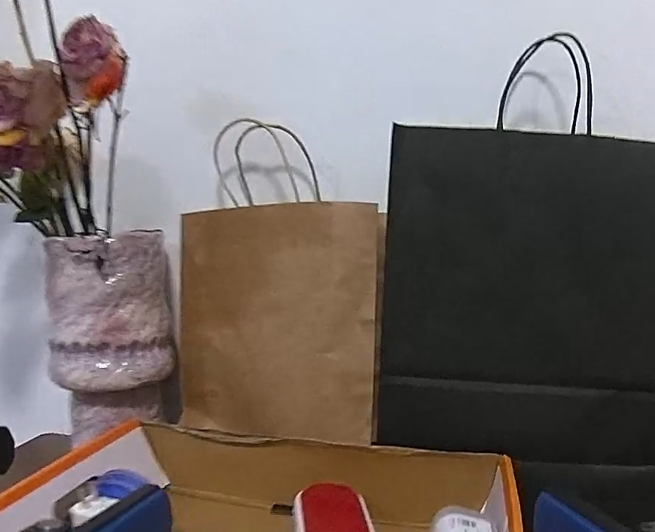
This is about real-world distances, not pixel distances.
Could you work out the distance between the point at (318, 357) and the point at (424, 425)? 114mm.
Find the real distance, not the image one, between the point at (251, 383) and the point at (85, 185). 237mm.
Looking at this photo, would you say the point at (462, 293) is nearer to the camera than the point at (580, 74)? Yep.
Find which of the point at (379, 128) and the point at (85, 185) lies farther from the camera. The point at (379, 128).
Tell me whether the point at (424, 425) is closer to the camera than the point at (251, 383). Yep.
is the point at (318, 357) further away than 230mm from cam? Yep.
